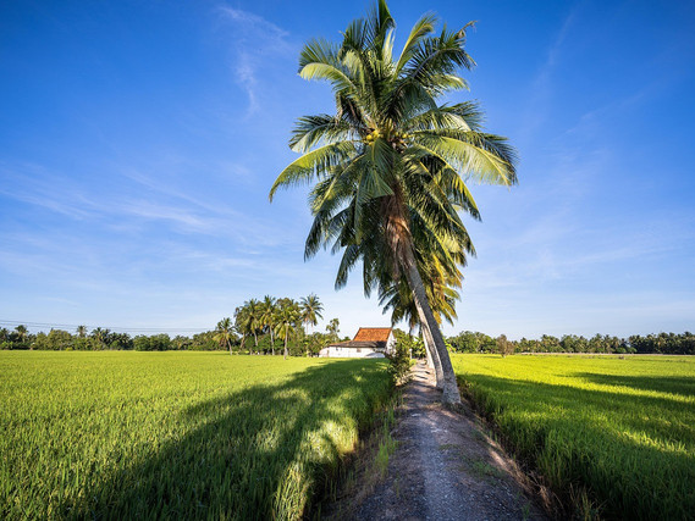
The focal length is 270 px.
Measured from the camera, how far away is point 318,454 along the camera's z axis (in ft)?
12.9

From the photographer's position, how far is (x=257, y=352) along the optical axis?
60570 millimetres

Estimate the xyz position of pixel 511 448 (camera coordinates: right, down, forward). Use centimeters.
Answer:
(319, 365, 526)

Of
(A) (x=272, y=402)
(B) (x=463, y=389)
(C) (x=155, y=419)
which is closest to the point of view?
(C) (x=155, y=419)

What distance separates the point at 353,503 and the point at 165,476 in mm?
2161

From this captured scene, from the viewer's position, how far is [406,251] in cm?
841

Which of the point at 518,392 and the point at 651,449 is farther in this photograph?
the point at 518,392

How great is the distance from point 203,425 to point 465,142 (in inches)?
351

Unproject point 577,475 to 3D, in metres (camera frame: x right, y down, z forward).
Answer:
(2.78, 2.59, 3.26)

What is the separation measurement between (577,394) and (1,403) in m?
15.0

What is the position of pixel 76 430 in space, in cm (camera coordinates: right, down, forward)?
(-424, 265, 434)

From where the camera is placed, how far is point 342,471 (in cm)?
429

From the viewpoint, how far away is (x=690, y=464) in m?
2.98

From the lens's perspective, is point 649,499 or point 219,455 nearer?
point 649,499

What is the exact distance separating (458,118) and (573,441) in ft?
23.8

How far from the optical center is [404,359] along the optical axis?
15115mm

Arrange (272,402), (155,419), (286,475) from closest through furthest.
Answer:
(286,475) → (155,419) → (272,402)

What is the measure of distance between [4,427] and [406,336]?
159 ft

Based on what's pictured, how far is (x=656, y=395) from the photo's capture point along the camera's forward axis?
8.43 m

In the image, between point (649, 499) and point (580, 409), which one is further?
point (580, 409)

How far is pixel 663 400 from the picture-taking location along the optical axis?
293 inches

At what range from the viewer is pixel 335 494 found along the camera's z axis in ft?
12.1

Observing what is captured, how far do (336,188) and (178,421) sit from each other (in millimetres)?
6330
